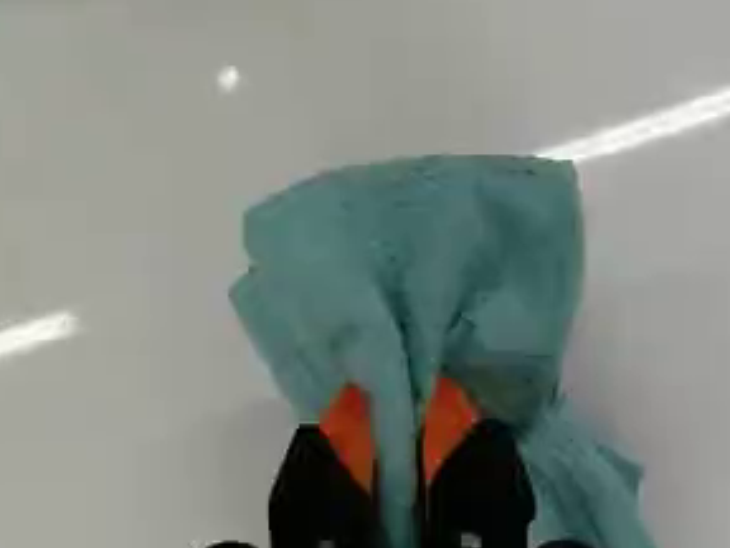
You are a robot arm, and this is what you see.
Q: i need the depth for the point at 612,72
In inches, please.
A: 13.0 inches.
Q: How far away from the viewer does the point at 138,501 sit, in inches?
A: 11.4 inches.
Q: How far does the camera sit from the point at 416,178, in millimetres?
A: 166 millimetres.
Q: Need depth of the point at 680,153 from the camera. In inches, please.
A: 12.2 inches.
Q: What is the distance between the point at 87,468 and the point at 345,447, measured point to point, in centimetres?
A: 22.2 centimetres.
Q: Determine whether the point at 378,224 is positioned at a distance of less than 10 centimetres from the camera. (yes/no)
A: No.
